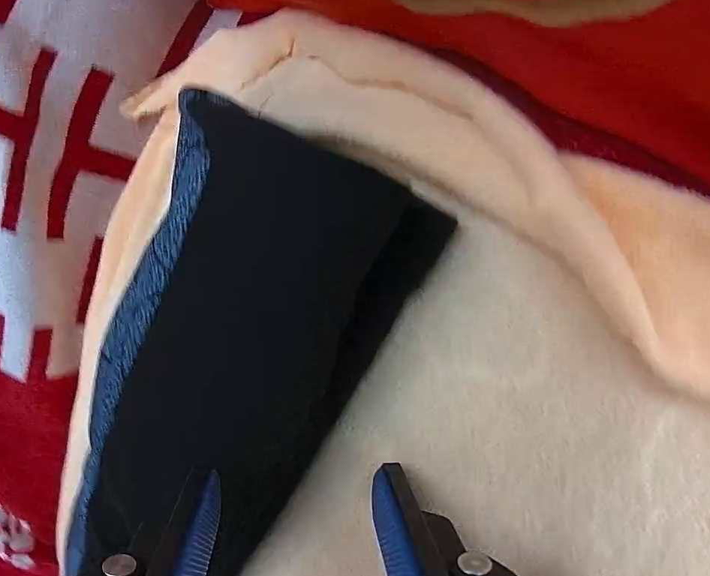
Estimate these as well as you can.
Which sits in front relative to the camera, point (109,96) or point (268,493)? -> point (268,493)
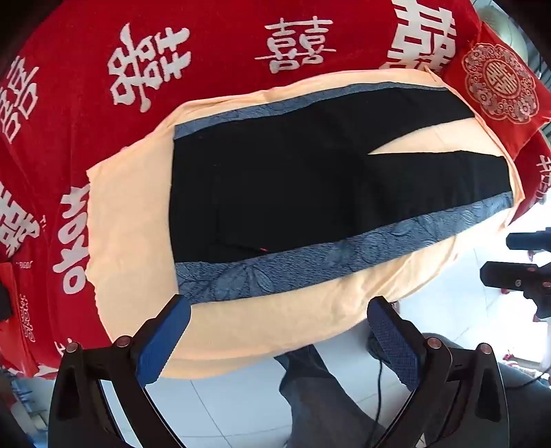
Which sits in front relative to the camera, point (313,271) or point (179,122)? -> point (313,271)
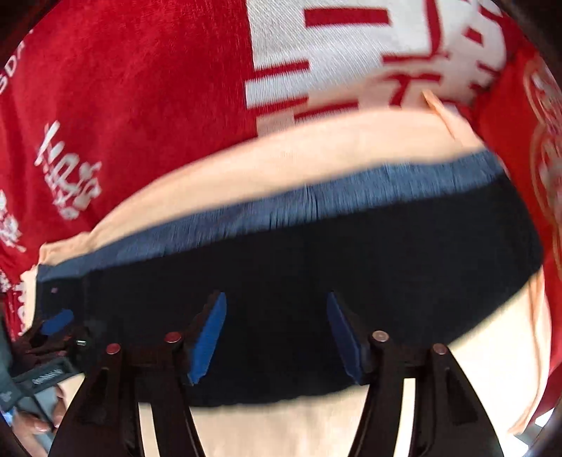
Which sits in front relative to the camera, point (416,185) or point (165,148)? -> point (416,185)
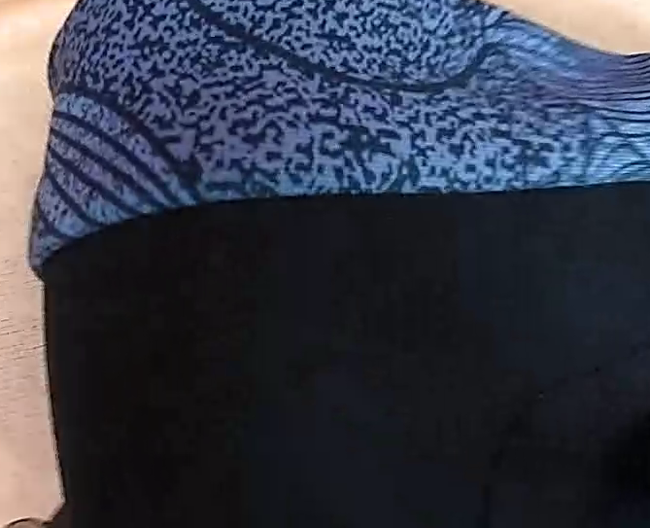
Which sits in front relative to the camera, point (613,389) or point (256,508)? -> point (256,508)
